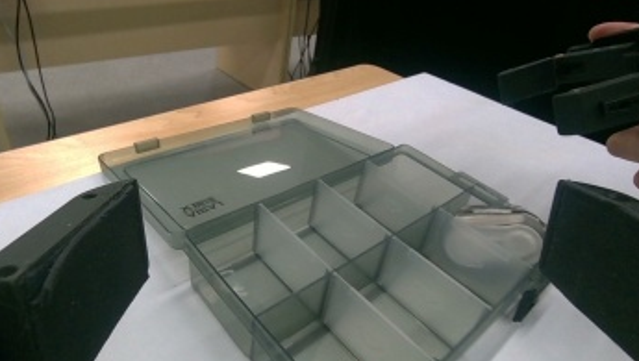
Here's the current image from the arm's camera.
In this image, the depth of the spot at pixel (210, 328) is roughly 210 millimeters.
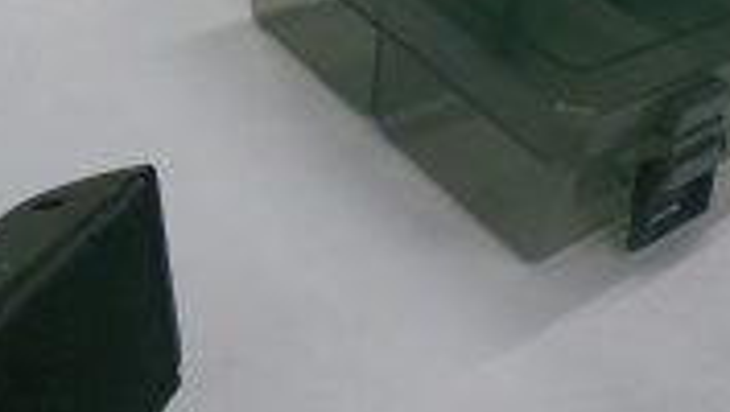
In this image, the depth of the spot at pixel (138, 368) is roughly 90 millimeters.
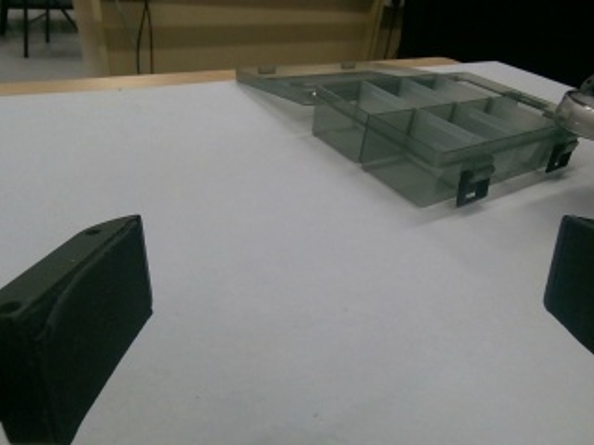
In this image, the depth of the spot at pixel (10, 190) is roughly 230 millimeters.
